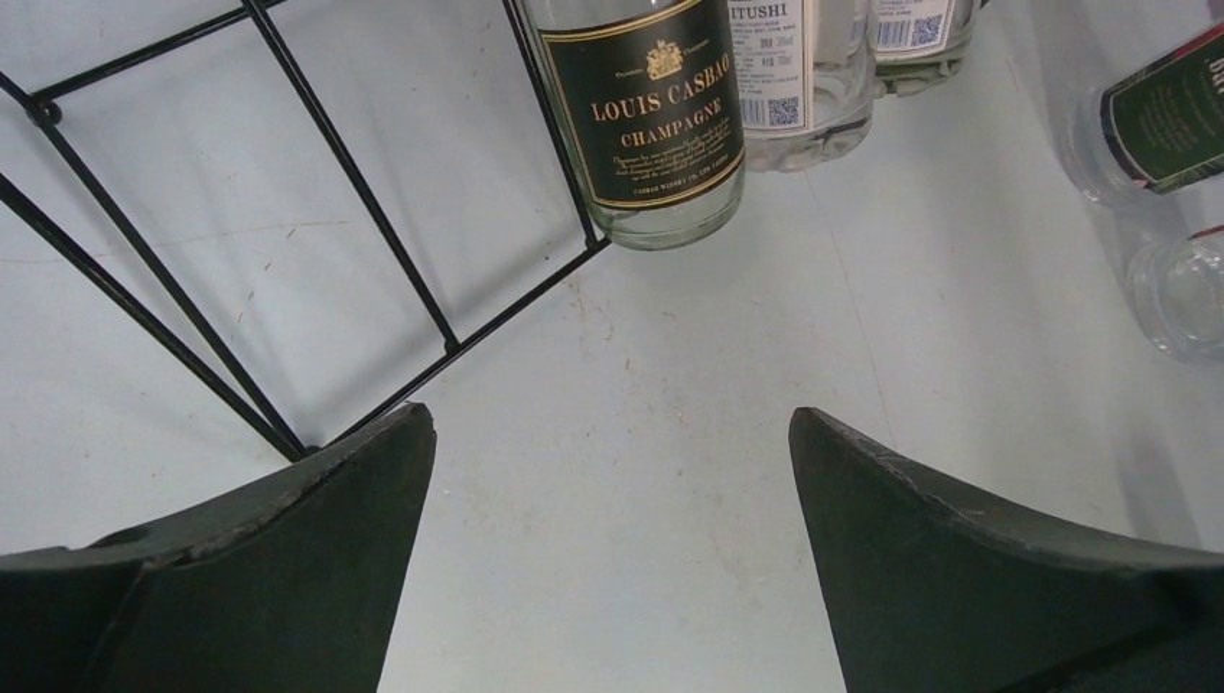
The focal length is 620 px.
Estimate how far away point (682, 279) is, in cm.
34.5
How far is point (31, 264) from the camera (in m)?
0.261
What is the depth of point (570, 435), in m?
0.312
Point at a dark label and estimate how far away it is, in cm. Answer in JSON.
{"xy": [644, 68], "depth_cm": 23.2}
